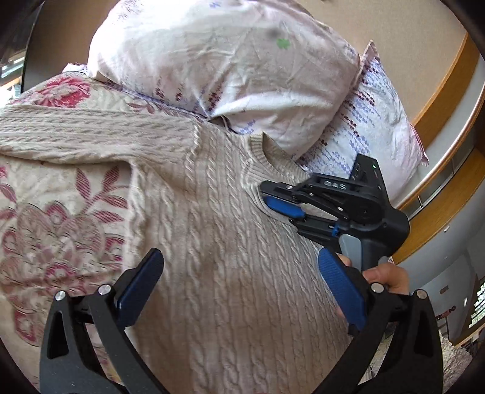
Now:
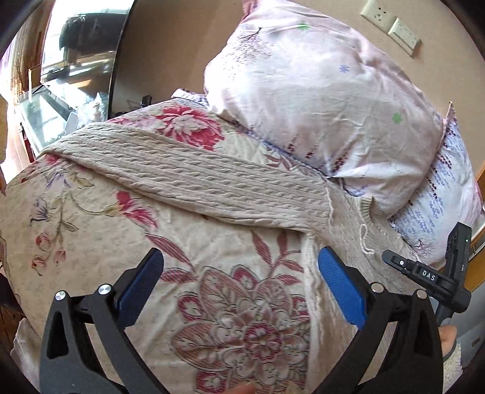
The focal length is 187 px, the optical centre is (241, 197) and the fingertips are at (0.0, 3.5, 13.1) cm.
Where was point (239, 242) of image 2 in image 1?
[61, 180]
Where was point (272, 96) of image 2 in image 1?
[135, 45]
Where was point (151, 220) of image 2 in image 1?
[4, 172]
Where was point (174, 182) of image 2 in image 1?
[27, 139]
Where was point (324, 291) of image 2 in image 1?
[153, 231]
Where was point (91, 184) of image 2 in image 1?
out of view
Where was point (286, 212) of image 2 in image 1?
[121, 146]
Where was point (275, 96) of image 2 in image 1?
[138, 45]
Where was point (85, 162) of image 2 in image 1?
out of view
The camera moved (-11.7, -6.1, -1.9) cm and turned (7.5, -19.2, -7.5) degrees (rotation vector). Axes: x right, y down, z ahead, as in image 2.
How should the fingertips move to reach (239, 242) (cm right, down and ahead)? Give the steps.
Same point in image 1: (61, 180)
Lens distortion: too large to triangulate
Estimated depth ≈ 18.1 cm
Right of the camera = (x − centre x) × depth / focal length = (239 − 241) × 18.1 / 187 = -0.2 cm
Down from the camera = (y − centre y) × depth / focal length = (242 − 197) × 18.1 / 187 = 4.4 cm
From the fingertips = (right, down, depth) − fingertips = (-0.2, 4.4, 18.1) − (0.0, 3.5, 13.1) = (-0.2, 0.9, 5.0) cm
Between the fingers? no
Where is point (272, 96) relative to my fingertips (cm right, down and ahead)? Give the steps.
Same point in image 1: (135, 45)
Lens distortion: too large to triangulate
Estimated depth ≈ 27.8 cm
Right of the camera ≈ 5.2 cm
Down from the camera ≈ -17.1 cm
From the fingertips = (right, down, depth) − fingertips = (5.2, -17.1, 27.8) − (0.0, 3.5, 13.1) = (5.2, -20.6, 14.7) cm
Between the fingers? no
